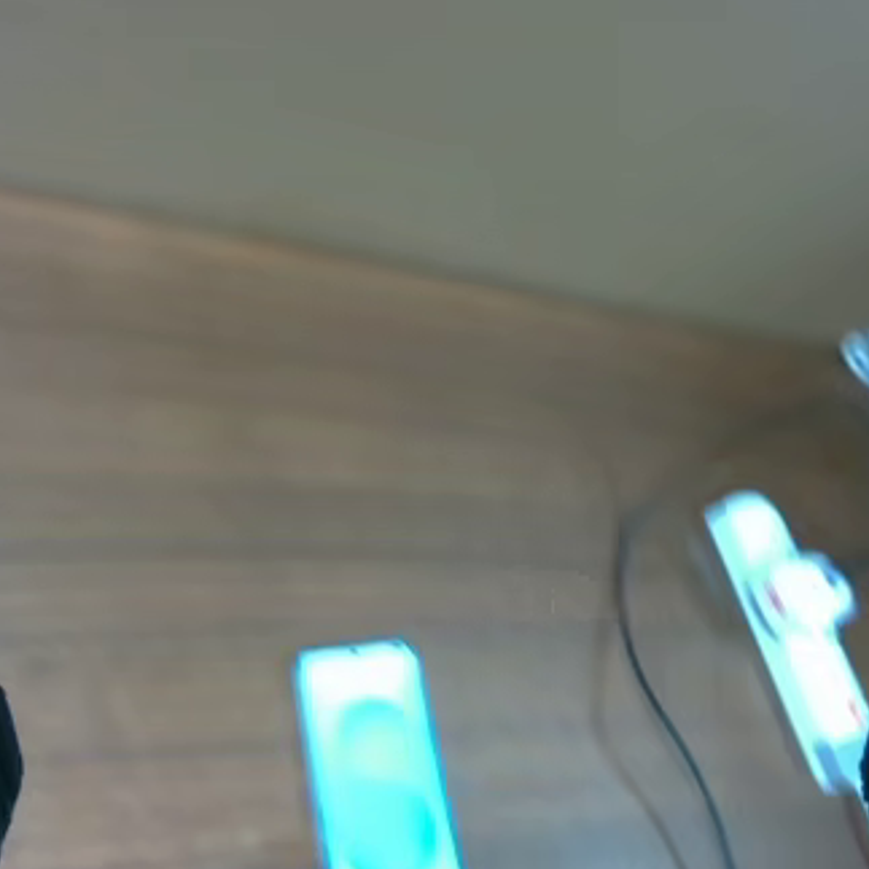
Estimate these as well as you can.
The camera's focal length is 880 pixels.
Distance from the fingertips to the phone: 15.1 inches.
